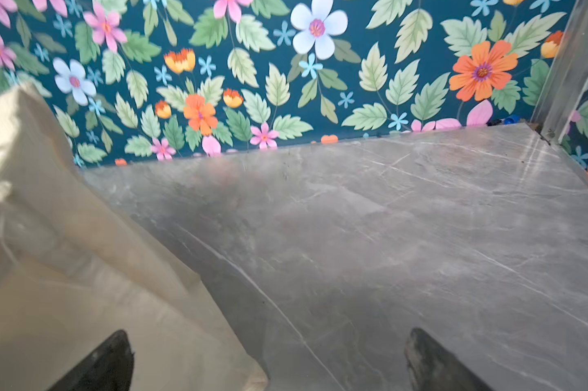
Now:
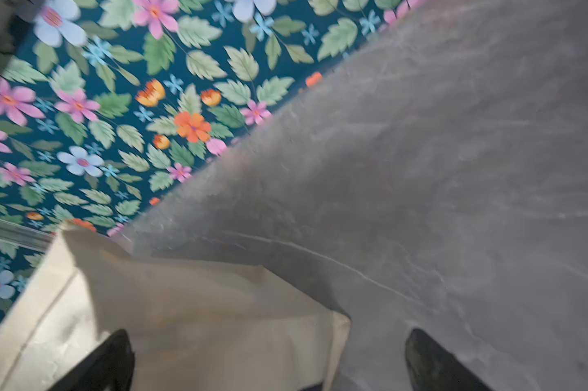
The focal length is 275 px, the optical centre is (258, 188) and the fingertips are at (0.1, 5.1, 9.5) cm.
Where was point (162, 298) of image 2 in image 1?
[92, 216]
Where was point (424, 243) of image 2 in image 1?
[377, 335]
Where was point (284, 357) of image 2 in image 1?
[185, 378]
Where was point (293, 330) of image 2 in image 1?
[210, 354]
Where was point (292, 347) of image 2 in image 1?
[199, 373]
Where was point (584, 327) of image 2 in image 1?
out of view
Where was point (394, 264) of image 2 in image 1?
[339, 342]
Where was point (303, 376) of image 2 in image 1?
out of view
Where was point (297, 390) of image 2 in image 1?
out of view
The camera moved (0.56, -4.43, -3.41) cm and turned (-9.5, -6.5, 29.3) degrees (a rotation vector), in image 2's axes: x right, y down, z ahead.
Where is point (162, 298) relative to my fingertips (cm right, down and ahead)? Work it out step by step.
Match in image 1: (92, 216)
Lens distortion: small, but non-square pixels can throw off triangulation
Estimated depth ≈ 19.6 cm
Right of the camera ≈ -6.8 cm
Down from the camera ≈ 7.4 cm
From the fingertips = (right, down, depth) - fingertips = (-6.8, 7.4, 19.6) - (0.1, 5.1, 9.5) = (-6.9, 2.3, 10.1) cm
Would the fingertips close on that exact spot? no
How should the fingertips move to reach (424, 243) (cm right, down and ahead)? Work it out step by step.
Match in image 1: (377, 335)
Lens distortion: small, but non-square pixels can throw off triangulation
Estimated depth ≈ 28.9 cm
Right of the camera ≈ 17.4 cm
Down from the camera ≈ 5.4 cm
From the fingertips = (right, down, depth) - fingertips = (17.4, 5.4, 28.9) - (0.1, 5.1, 9.5) = (17.3, 0.3, 19.4) cm
Would the fingertips close on that exact spot? no
